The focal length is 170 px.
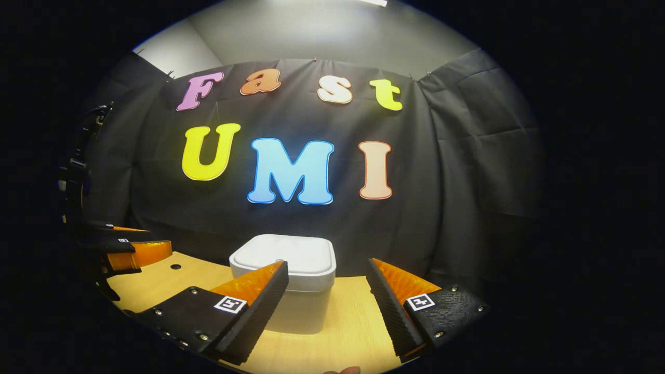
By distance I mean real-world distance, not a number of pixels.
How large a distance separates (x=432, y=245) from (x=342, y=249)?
0.44 m

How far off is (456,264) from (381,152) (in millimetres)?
677

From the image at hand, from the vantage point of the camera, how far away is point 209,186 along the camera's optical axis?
54.9 centimetres

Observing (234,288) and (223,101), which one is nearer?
(234,288)

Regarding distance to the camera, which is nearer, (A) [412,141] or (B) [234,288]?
(B) [234,288]

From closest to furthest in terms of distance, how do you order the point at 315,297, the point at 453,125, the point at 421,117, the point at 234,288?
the point at 234,288 < the point at 315,297 < the point at 453,125 < the point at 421,117

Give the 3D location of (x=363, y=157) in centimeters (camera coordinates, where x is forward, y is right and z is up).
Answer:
(65.4, 14.2, 15.6)

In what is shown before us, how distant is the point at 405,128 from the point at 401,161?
0.20 metres

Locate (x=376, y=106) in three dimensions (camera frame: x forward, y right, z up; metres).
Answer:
(0.666, 0.225, 0.452)

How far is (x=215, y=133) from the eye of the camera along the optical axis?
22.03 inches

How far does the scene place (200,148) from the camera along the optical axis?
0.54 m

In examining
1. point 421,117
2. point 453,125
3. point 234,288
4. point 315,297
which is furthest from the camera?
point 421,117

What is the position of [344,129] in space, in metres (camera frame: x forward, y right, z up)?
(0.643, 0.067, 0.292)

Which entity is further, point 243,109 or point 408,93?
point 408,93

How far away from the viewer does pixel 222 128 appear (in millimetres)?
564

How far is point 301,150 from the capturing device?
0.62 m

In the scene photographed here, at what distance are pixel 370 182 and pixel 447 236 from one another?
1.484ft

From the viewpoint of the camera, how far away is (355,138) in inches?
25.48

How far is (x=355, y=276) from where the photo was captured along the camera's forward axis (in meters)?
0.63

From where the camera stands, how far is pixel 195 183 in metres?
0.53

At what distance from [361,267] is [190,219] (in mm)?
780

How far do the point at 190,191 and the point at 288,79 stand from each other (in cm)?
73.4

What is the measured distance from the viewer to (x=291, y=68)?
61.2 cm
